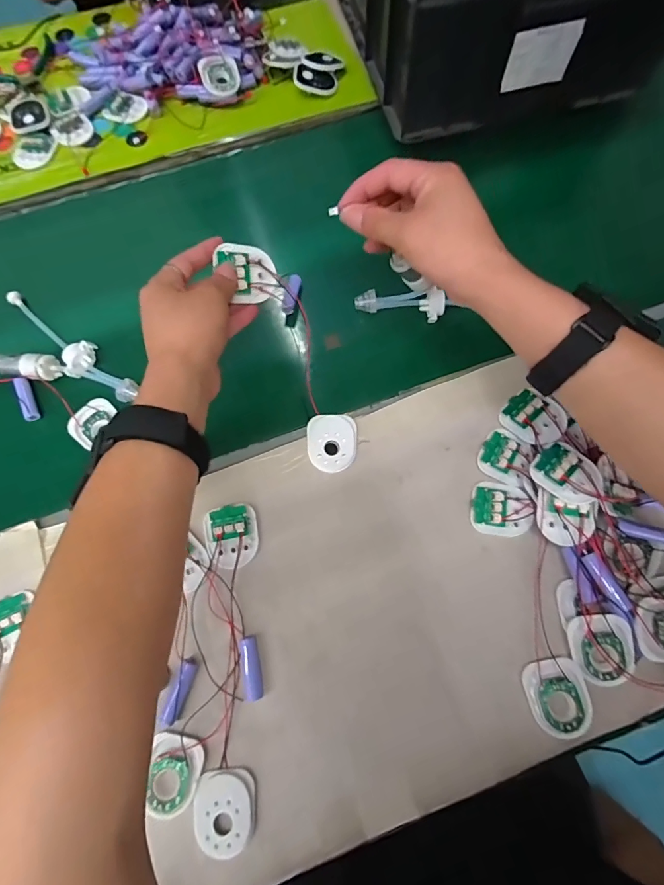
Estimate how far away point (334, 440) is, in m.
0.411
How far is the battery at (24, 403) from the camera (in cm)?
44.8
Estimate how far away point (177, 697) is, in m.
0.357
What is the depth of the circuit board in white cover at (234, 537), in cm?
39.4
